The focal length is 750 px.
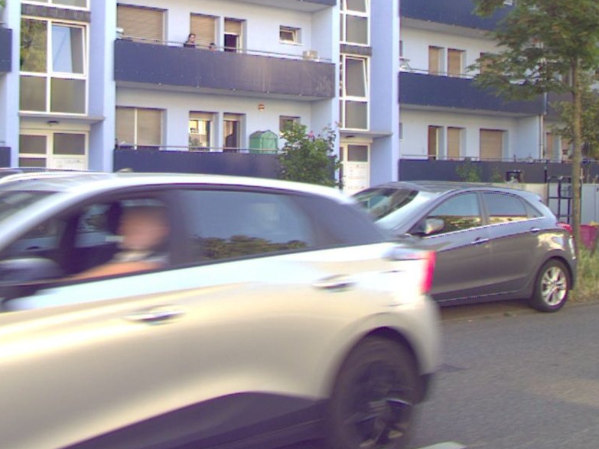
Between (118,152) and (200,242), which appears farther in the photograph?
(118,152)

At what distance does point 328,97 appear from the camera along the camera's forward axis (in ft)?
76.9

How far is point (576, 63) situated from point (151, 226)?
9.77 metres

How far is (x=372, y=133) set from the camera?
84.1 ft

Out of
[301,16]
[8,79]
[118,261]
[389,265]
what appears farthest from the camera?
[301,16]

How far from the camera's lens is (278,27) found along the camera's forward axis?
78.2ft

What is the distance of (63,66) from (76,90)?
1.46m

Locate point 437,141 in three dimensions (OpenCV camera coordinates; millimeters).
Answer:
(4910, -2955, 28281)

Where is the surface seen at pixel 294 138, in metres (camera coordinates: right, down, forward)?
(-0.18, -2.19, 20.18)

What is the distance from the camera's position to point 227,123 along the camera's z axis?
22729 mm

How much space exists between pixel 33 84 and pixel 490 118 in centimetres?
1720

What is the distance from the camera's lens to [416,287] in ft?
14.2

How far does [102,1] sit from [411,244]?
53.1 feet

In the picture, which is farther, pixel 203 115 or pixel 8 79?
pixel 203 115

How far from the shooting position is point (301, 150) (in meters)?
17.9

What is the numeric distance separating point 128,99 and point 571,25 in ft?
43.0

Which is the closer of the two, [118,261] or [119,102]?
[118,261]

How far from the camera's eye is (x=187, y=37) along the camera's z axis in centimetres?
2076

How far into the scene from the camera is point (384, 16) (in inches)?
982

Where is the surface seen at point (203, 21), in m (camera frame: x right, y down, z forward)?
(-2.87, -5.81, 21.91)

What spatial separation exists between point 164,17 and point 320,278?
18290 millimetres

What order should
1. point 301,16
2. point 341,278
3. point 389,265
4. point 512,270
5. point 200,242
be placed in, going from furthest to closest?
point 301,16, point 512,270, point 200,242, point 389,265, point 341,278

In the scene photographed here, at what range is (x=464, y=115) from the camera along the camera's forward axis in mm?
28928
